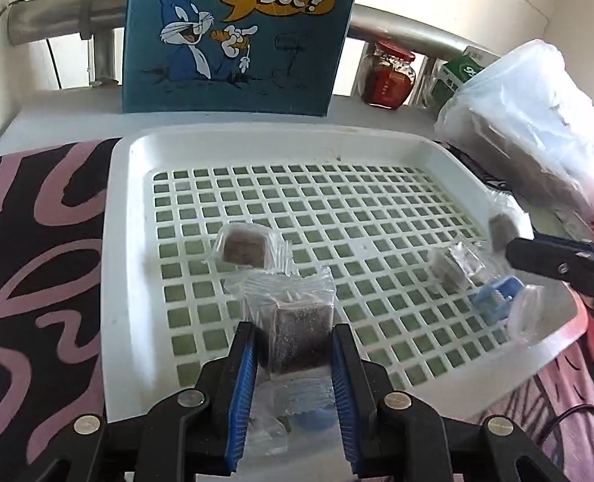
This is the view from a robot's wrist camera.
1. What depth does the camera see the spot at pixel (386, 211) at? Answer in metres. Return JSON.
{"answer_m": 0.273}
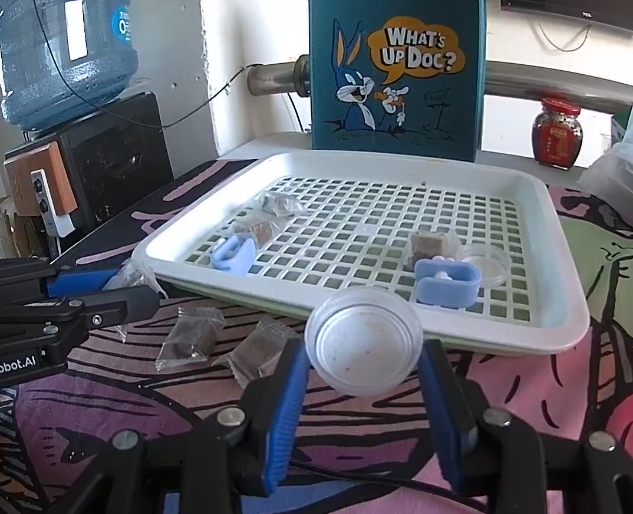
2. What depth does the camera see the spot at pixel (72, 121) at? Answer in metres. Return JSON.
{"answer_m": 0.416}
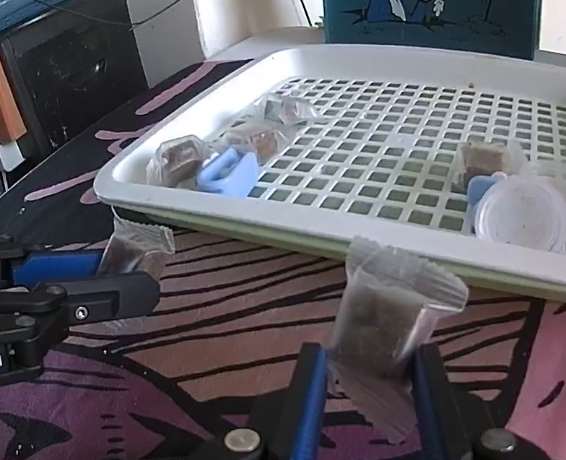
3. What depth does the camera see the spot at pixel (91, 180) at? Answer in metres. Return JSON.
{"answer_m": 0.334}
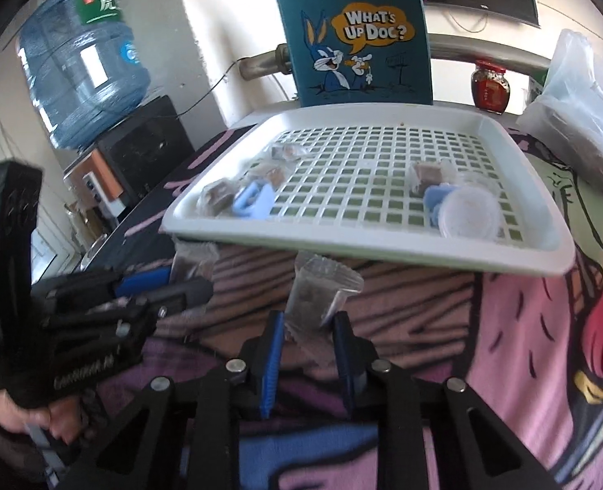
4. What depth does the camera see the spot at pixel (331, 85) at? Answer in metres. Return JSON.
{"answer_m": 0.402}
